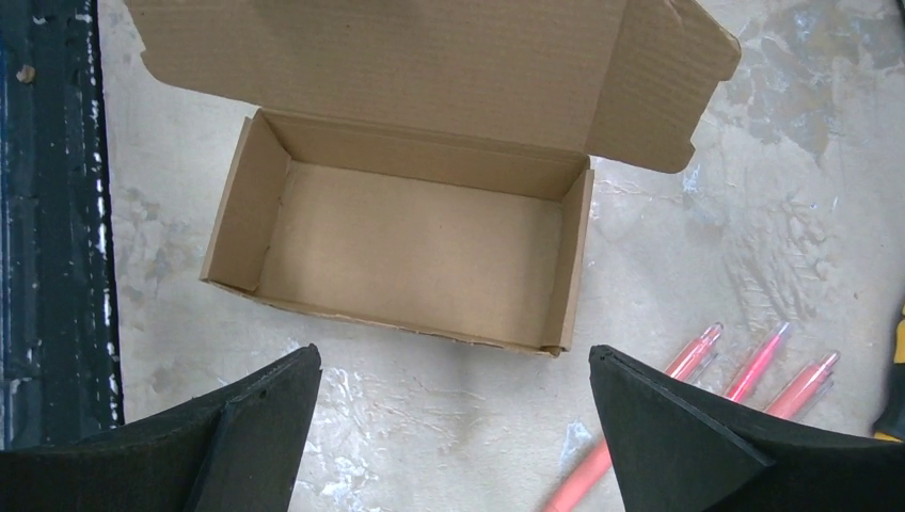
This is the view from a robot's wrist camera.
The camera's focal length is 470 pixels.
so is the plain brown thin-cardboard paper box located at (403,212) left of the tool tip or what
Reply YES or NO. YES
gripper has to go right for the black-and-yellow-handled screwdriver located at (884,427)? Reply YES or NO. YES
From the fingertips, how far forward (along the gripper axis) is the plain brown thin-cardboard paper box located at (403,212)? Something like 5.2 in.
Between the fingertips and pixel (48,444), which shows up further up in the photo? In the photo, the fingertips appear further up.
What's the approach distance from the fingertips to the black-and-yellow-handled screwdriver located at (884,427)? That'd be 0.6 in.
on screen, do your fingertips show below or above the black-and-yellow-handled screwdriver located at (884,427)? In the 2D image, the fingertips are above the black-and-yellow-handled screwdriver located at (884,427).
